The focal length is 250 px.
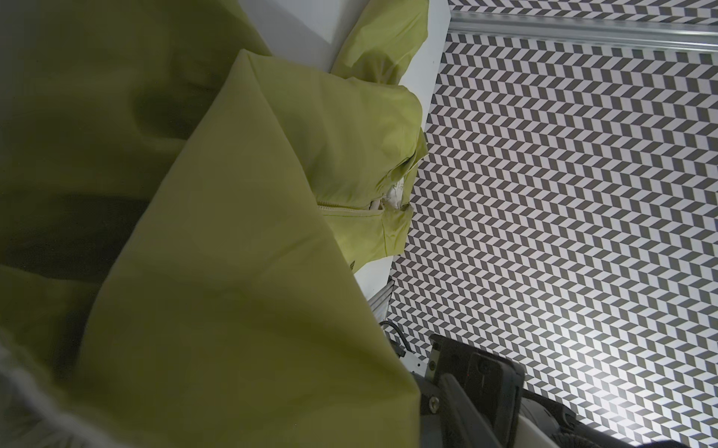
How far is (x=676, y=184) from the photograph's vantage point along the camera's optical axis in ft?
1.730

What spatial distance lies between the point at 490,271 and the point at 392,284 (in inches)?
12.26

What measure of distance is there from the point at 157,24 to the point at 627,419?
1.027 meters

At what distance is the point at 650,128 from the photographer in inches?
20.89

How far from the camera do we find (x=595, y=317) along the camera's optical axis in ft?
2.039

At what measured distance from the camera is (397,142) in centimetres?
35.5

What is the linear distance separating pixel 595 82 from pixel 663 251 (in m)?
0.380

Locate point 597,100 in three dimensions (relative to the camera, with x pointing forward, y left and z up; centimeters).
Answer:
(55.8, -47.0, 30.0)

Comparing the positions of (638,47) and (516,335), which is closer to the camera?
(638,47)

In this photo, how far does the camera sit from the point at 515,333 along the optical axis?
28.36 inches

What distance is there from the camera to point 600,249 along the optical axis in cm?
60.0

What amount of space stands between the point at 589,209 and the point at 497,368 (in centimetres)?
64.6

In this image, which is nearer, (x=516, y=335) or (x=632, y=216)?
(x=632, y=216)

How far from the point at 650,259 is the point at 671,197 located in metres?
0.131

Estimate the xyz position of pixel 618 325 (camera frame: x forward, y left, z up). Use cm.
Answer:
(60.2, -56.0, -18.3)

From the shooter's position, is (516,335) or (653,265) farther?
(516,335)

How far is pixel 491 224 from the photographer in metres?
0.699

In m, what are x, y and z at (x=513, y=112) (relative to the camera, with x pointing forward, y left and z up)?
(0.624, -0.320, 0.305)

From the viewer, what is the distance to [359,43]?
0.927ft

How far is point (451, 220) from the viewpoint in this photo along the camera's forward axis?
0.737m

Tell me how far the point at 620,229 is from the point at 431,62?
0.567m
